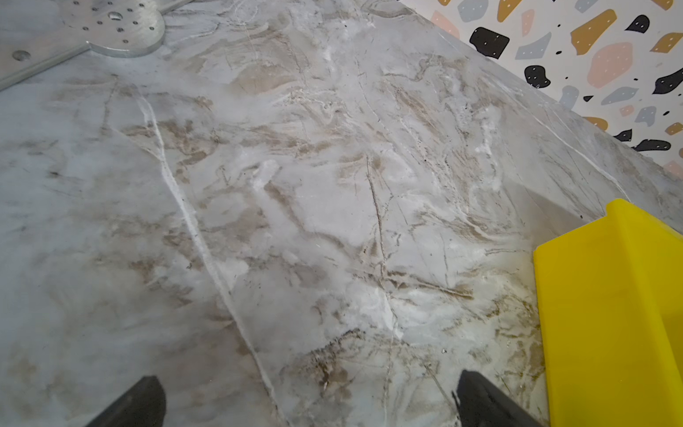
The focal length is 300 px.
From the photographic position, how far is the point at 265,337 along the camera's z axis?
16.6cm

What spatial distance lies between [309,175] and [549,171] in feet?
1.051

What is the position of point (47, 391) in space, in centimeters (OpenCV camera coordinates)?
(-12.9, 7.3, 11.6)

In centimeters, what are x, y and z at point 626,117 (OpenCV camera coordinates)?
(46.3, -14.6, 54.5)

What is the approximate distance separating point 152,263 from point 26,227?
2.47 inches

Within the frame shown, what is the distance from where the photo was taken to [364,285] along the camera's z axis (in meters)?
0.210

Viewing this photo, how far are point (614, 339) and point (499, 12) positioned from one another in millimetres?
428

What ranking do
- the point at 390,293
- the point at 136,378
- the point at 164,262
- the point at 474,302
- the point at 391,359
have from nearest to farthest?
the point at 136,378 < the point at 164,262 < the point at 391,359 < the point at 390,293 < the point at 474,302

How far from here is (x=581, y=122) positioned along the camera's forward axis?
19.75 inches

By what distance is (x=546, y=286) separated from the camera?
0.275m

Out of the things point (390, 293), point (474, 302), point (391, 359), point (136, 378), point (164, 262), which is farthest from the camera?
point (474, 302)

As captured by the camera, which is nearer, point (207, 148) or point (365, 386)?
point (365, 386)

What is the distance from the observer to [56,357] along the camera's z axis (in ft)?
0.401

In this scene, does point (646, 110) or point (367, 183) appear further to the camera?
point (646, 110)

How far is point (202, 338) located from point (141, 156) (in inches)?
4.51

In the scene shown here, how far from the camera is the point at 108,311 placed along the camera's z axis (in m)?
0.138

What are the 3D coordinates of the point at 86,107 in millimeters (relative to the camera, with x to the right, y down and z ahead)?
(-165, -64, 179)

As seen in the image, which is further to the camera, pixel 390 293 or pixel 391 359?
pixel 390 293

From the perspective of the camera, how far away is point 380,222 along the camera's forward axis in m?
0.242

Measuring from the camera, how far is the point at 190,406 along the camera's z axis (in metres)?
0.137

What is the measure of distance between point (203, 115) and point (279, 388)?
18.1cm

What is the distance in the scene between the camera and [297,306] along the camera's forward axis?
182 millimetres

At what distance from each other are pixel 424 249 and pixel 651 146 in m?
0.582
